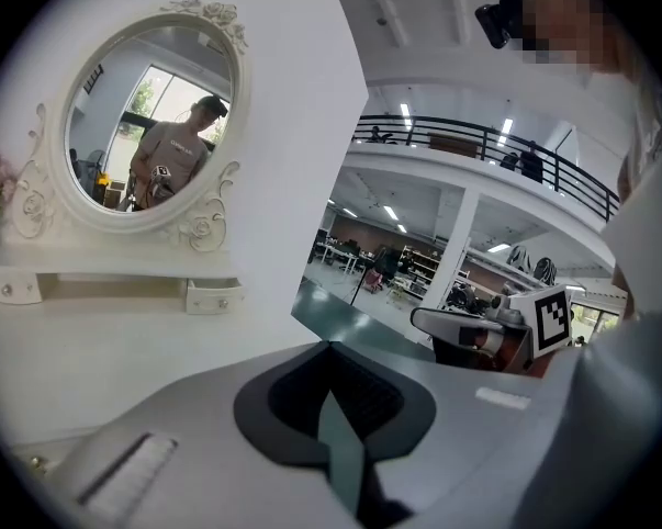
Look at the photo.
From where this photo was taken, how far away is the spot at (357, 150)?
The z-distance from the camera to the spot at (357, 150) is 105.1 inches.
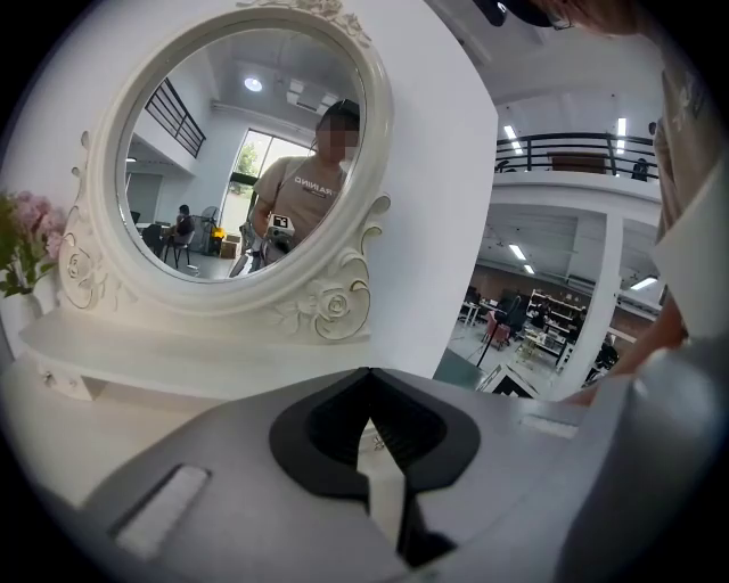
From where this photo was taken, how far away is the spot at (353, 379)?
The z-distance from the camera to the spot at (353, 379) is 3.7 inches.
